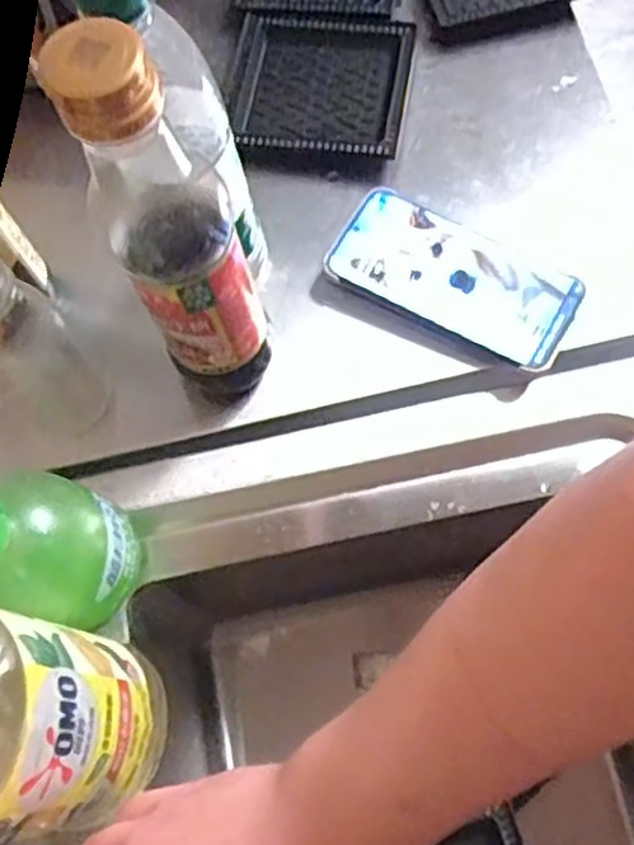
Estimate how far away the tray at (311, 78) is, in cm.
59.7
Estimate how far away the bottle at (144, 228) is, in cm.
42.3
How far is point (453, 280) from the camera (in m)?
0.534
